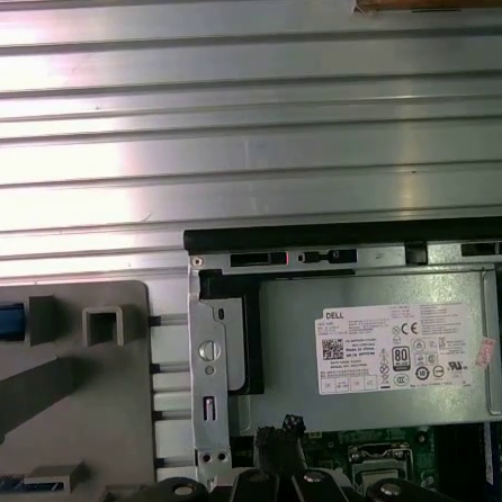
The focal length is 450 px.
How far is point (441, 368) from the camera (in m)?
0.220
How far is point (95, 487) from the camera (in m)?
0.361
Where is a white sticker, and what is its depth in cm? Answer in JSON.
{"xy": [401, 346], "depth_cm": 22.0}
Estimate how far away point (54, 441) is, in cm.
36.2
